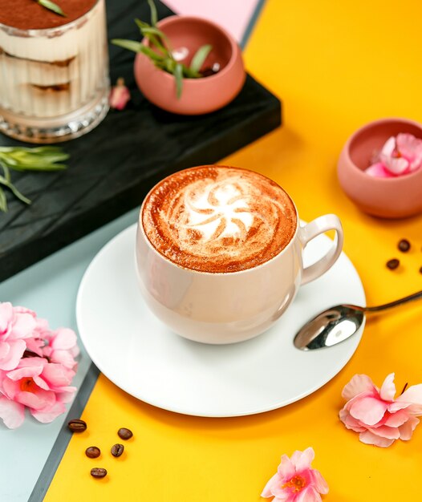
how about the white saucer, is it farther than 10 inches from the camera
Write 1 for yes and 0 for no.
Answer:
1
In this picture, how far from the camera is the cup handle at pixel (330, 253), in inches? Digits only.
Answer:
27.6
How far away does the white ceramic coffee cup at pixel (232, 289) sit from the point where this was shot, in inches? Digits only.
Answer:
25.9
